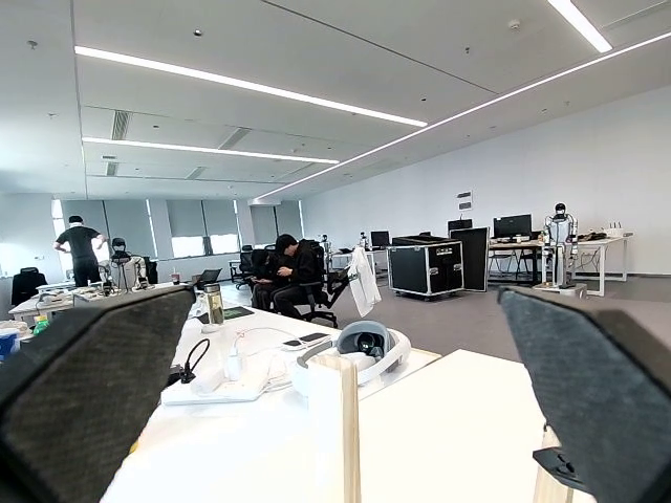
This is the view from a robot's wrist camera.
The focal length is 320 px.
Estimate how far from the lens the spot at (317,38) is.
Answer: Approximately 270.8 cm.
Estimate how far from the lens the spot at (188,455) is.
Answer: Approximately 52.0 cm.
Estimate how far from the lens the spot at (298,421) is.
Answer: Approximately 58.5 cm.
Estimate how far from the lens the spot at (212,425) is.
Answer: Approximately 60.3 cm.
